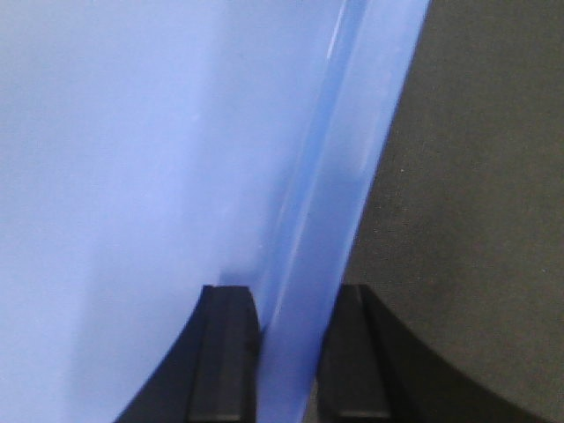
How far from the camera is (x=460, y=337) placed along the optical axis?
1.026 feet

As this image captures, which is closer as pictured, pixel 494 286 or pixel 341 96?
pixel 341 96

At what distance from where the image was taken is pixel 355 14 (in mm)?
138

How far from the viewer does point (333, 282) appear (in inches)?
4.03

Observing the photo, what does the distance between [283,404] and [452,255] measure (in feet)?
0.806

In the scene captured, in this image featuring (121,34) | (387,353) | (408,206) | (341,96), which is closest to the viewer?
(387,353)

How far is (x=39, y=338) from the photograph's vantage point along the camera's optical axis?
142 mm

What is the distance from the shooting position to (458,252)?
31.8 cm

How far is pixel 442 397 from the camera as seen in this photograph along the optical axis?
0.067m

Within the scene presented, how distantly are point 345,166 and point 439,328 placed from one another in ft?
0.804

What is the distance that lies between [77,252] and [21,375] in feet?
0.148

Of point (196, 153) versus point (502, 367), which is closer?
point (196, 153)

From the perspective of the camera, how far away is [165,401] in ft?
0.229

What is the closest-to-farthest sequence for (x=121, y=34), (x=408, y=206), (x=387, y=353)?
(x=387, y=353) < (x=121, y=34) < (x=408, y=206)

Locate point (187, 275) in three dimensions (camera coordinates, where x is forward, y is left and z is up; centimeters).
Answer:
(14.3, 3.1, -2.6)

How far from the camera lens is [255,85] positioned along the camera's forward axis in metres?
0.140

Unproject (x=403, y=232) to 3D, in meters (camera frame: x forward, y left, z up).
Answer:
(0.310, -0.087, -0.025)

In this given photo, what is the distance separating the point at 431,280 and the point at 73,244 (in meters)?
0.250

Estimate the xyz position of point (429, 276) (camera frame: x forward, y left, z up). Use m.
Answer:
(0.314, -0.106, -0.057)

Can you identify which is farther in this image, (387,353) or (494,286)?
(494,286)

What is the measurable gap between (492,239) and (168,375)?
29.9 cm

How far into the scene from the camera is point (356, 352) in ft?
0.281

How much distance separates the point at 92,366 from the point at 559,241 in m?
0.328
